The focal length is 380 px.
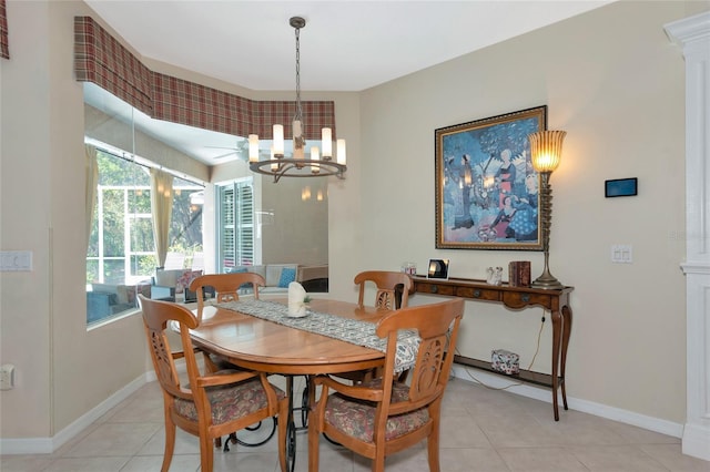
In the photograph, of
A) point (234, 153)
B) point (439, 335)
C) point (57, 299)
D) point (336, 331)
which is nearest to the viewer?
point (439, 335)

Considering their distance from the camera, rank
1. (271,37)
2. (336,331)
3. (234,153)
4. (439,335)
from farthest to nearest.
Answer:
1. (234,153)
2. (271,37)
3. (336,331)
4. (439,335)

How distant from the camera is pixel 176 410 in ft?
5.76

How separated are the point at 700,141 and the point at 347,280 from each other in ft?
9.70

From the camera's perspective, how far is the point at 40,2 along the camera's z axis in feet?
7.34

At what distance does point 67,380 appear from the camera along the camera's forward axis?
7.74 feet

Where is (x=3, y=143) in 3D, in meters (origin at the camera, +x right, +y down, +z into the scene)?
(-2.08, -0.55, 2.23)

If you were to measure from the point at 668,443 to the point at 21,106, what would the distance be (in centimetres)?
432

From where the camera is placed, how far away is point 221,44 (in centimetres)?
304

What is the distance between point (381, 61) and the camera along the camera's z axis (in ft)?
11.0

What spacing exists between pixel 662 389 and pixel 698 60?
77.3 inches

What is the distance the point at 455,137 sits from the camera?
3297 mm

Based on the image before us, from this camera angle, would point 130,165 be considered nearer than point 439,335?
No

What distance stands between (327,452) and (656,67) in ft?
10.2

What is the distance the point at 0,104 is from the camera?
7.29 ft

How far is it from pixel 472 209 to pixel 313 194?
5.80 feet

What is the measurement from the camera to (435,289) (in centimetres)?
311

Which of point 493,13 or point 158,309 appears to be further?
point 493,13

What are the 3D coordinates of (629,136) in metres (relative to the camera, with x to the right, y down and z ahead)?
(1.80, -0.65, 2.47)

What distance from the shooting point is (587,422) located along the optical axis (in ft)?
8.17

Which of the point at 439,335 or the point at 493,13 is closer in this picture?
the point at 439,335

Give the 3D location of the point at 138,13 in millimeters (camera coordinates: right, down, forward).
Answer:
(-1509, -1547, 2619)

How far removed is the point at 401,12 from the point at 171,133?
246cm
